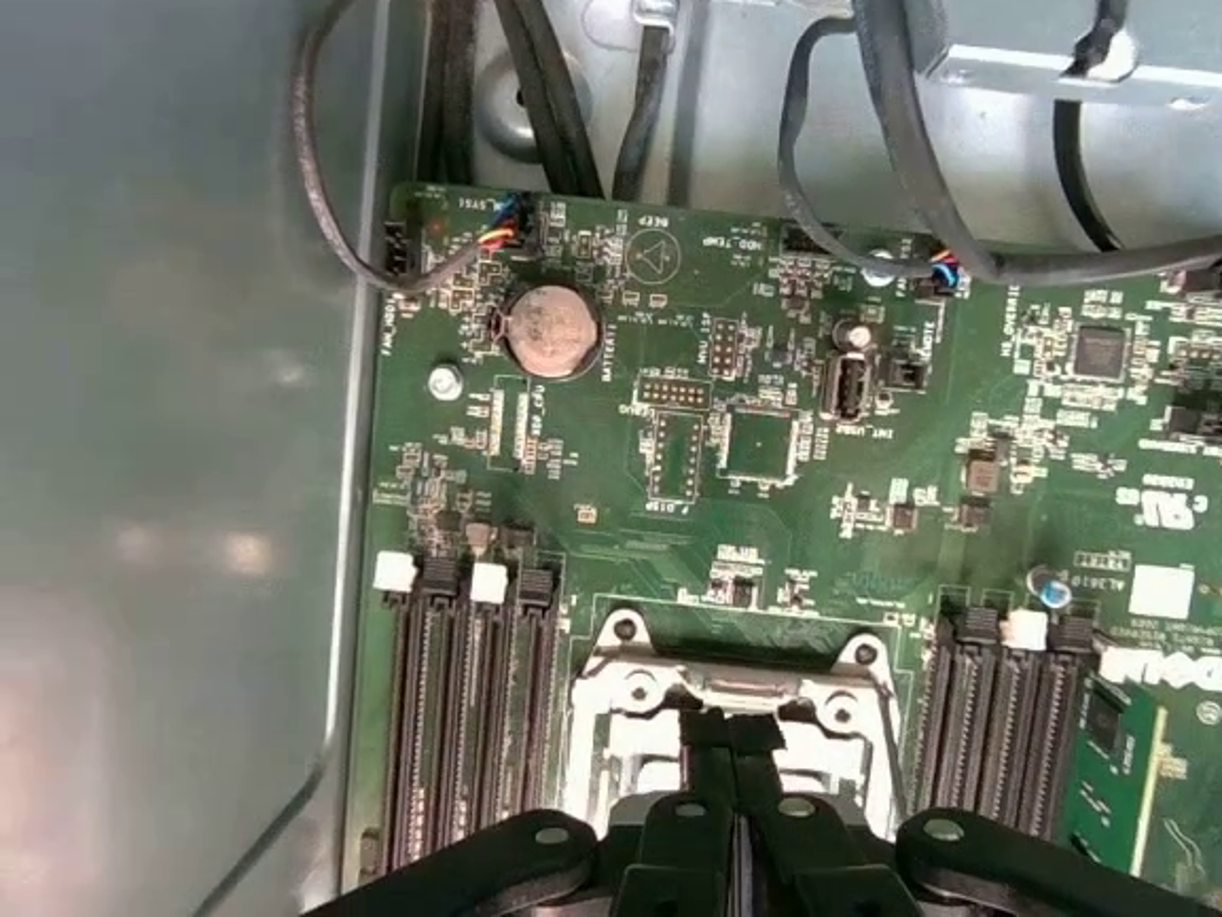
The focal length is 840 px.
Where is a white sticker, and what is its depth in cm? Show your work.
Pixel: (1159, 594)
Edge pixels: (1131, 588), (1192, 595)
Span in pixels = √((1192 - 1131)² + (595 - 588)²) = 61 px
True span ≈ 1.4 cm
Distance from the camera = focal length · true span / span in pixels = 840 · 1.4 / 61 = 19.3 cm
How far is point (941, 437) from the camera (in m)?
0.190
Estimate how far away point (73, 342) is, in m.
0.101
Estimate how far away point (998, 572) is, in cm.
19.2
